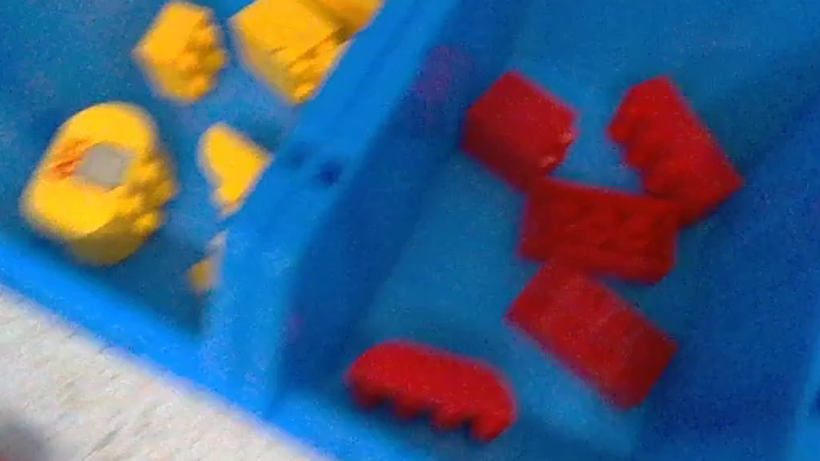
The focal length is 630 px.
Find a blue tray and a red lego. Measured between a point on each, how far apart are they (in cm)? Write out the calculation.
Blue tray: pixel (783, 12), depth ≈ 23.3 cm
Red lego: pixel (426, 379), depth ≈ 23.2 cm
Gap across the image ≈ 19.1 cm
Depth gap = 23.3 − 23.2 = 0.1 cm
Straight-line distance = √(gap across the image² + depth gap²) = √(19.1² + 0.1²) = 19.1 cm
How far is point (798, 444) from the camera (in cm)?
15.0
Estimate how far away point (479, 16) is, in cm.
23.1
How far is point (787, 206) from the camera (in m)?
0.221
